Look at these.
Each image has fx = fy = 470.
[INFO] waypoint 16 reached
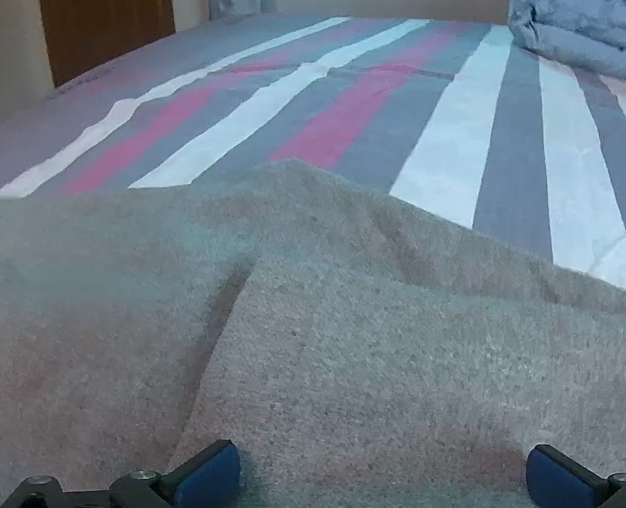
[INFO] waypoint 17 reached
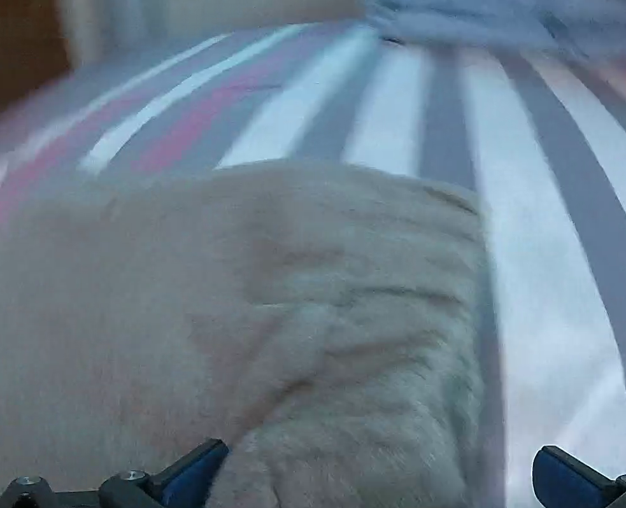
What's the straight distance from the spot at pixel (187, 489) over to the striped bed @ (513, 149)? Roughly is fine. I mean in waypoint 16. Around 337 mm, point to point.
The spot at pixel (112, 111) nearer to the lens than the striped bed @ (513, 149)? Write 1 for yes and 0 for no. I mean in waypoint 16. 0
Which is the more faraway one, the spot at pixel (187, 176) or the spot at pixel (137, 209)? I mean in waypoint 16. The spot at pixel (187, 176), I'd say.
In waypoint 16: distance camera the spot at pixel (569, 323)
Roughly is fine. Around 161 mm.
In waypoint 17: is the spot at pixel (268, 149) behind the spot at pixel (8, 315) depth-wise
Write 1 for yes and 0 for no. 1
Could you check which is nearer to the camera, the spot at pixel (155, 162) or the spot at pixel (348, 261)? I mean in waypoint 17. The closer one is the spot at pixel (348, 261).
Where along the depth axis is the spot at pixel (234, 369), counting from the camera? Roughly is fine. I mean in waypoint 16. Approximately 165 mm.
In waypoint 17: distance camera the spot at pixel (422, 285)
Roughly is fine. Somewhere near 158 mm.
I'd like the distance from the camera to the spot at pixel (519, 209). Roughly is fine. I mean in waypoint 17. 191 mm, roughly.
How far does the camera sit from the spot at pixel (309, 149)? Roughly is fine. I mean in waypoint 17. Close to 264 mm.
